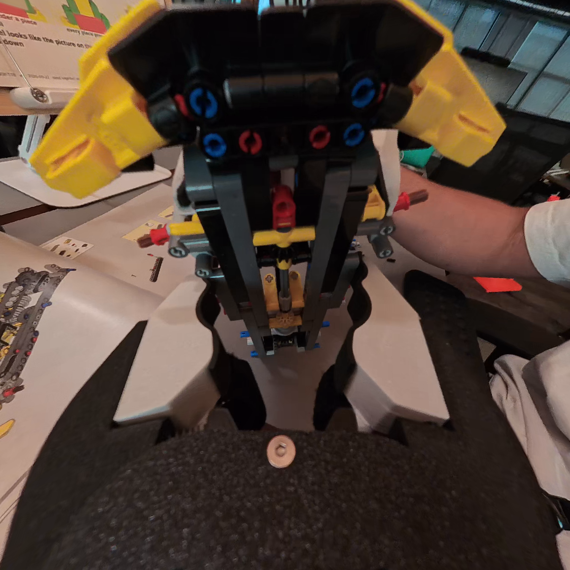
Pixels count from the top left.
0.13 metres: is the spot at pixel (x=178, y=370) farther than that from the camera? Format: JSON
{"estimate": false}
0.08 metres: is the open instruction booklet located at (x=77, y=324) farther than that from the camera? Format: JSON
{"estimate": true}
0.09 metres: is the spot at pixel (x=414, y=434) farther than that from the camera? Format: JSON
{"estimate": false}
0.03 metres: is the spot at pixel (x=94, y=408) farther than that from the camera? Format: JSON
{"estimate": true}
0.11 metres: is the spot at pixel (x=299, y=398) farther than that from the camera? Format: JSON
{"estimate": true}
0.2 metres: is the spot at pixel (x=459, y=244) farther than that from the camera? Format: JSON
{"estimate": true}
